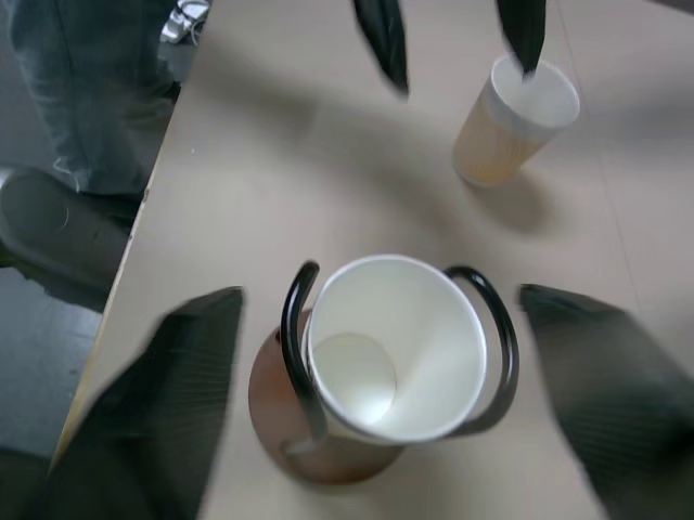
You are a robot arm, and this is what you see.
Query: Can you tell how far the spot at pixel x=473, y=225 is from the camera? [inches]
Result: 13.8 inches
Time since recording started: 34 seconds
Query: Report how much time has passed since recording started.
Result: 34 seconds have passed since recording started.
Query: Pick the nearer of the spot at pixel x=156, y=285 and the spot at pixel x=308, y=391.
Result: the spot at pixel x=308, y=391
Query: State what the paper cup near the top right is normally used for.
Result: Holding drinks
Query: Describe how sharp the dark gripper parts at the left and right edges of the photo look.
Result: They look blurry and out of focus.
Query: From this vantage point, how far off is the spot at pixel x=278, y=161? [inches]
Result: 13.0 inches
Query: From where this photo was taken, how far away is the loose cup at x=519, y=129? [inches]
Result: 12.0 inches
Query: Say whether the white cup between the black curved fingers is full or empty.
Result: Empty
